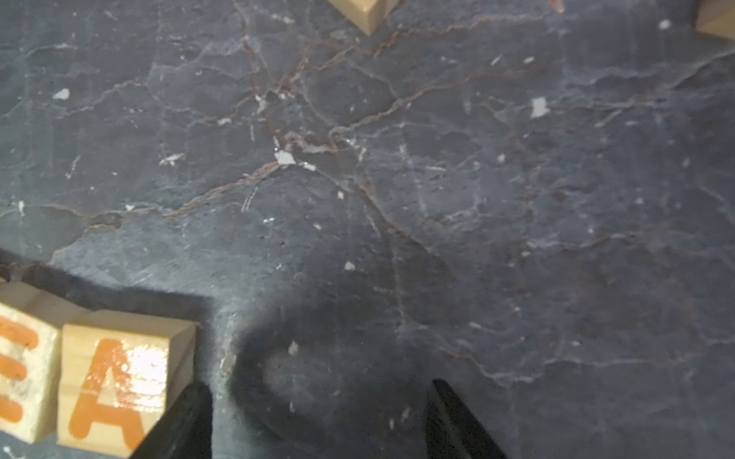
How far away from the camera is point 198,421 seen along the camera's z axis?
87mm

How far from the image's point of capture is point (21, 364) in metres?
0.095

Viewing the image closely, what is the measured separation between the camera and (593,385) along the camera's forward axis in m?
0.104

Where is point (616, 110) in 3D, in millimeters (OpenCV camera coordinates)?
(58, -27, 99)

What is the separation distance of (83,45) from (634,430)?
6.83 inches

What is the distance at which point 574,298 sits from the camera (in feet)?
0.336

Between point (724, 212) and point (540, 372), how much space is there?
0.053 m

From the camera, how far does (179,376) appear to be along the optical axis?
0.332ft

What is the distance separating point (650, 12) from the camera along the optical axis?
9.7cm

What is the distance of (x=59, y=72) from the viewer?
0.105 meters

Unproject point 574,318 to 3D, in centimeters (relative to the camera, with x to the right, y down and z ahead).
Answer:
(4.8, 1.9, 10.3)

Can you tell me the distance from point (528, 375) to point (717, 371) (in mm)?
40

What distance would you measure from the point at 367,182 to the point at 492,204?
0.031 meters

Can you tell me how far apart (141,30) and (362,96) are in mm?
68

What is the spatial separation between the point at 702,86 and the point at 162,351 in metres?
0.140

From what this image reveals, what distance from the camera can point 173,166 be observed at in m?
0.105

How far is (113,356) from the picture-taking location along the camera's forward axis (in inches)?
3.74

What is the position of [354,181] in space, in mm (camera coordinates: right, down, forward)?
(-4, -12, 103)
